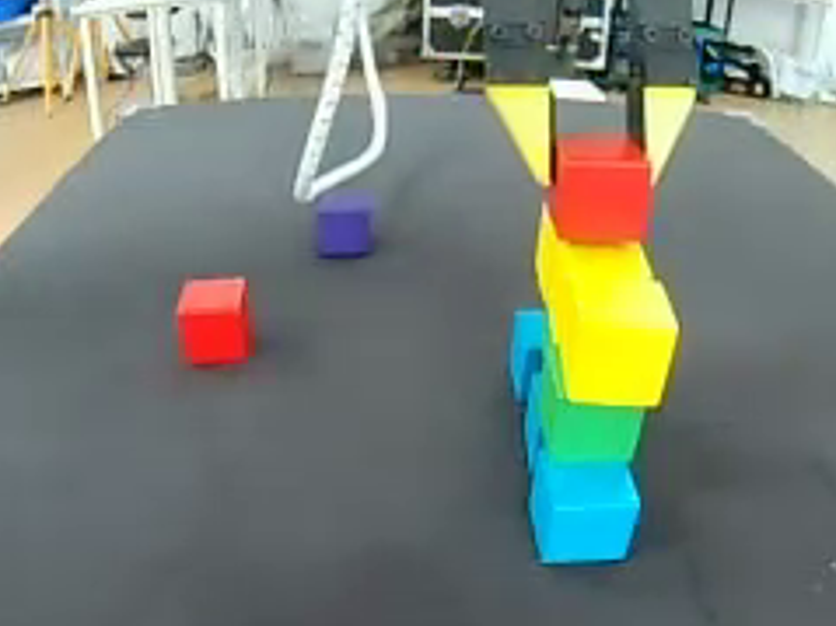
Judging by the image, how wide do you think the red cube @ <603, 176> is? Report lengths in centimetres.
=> 3.3
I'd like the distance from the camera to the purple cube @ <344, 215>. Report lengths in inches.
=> 16.0
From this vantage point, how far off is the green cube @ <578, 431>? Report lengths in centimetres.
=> 23.8
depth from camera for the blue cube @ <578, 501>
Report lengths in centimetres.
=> 24.1
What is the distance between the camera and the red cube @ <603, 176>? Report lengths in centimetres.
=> 23.3
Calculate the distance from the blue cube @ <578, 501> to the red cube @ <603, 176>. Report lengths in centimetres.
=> 10.8
